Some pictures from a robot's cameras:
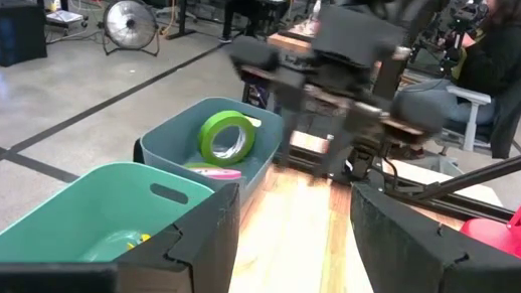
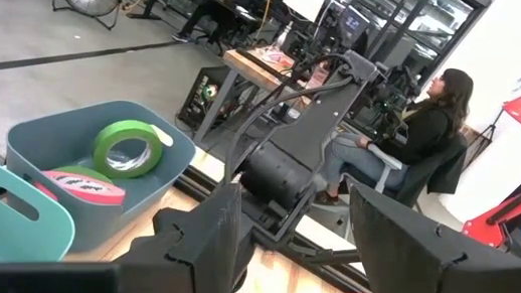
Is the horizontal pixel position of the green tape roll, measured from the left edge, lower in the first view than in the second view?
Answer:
No.
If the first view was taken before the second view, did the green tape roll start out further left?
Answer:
No.
